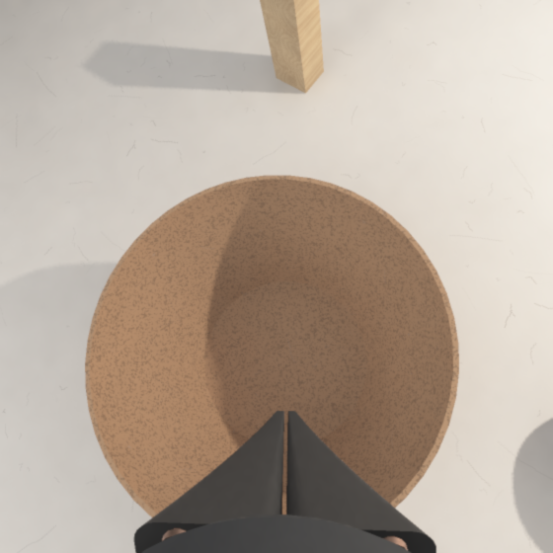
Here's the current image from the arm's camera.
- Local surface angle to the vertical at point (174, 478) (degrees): 21
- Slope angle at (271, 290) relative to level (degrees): 0
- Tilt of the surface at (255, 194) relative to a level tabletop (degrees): 76
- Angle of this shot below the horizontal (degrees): 70
